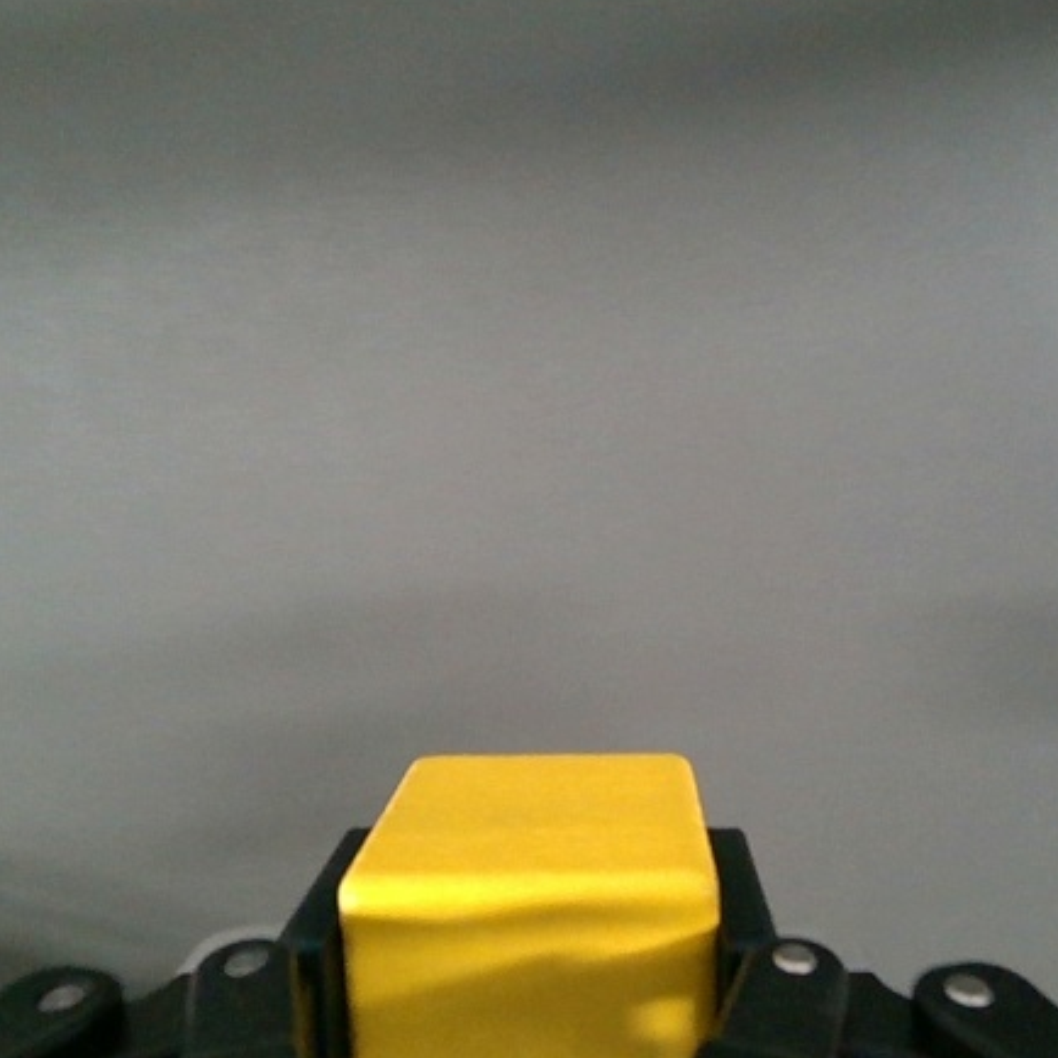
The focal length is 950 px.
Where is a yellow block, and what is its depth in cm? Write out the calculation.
Pixel: (527, 895)
Opposite edges: (344, 947), (713, 947)
Size in pixels = 713 − 344 = 369 px
Real size ≈ 4.6 cm
Depth = focal length × real size / size in pixels = 950 × 4.6 / 369 = 11.8 cm
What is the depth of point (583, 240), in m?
0.40
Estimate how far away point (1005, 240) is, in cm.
38.4
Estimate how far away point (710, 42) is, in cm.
37.6
